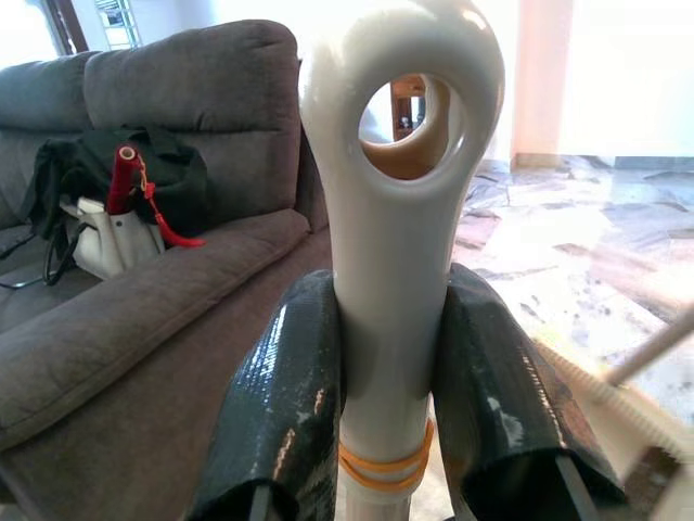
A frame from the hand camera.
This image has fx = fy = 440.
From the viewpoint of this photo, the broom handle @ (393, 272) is 7.0 cm away.
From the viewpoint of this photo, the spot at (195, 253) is 82.4 cm away.
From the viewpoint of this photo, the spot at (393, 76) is 6.2 cm away.
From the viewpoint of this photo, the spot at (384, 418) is 9.1 cm away.
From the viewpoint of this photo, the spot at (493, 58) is 6.3 cm away.
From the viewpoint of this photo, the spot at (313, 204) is 100.7 cm away.
